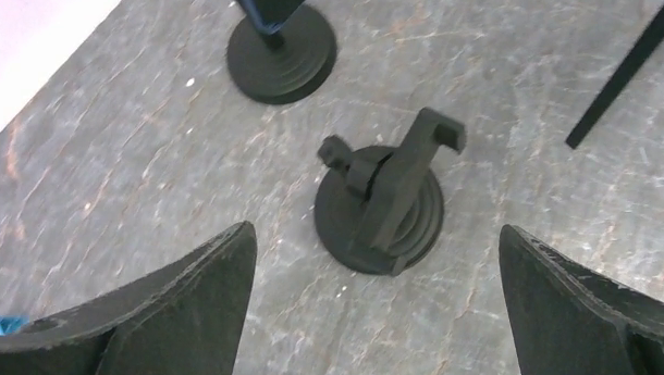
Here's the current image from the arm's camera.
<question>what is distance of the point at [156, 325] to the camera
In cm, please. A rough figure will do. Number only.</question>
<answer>9</answer>
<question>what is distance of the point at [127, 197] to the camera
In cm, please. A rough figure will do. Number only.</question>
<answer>48</answer>
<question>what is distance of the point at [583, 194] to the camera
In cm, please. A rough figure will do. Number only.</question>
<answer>37</answer>
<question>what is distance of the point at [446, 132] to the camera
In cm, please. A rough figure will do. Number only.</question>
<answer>21</answer>
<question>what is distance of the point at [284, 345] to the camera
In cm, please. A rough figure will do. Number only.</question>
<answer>40</answer>
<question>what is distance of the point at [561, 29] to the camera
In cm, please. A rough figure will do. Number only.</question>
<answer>41</answer>
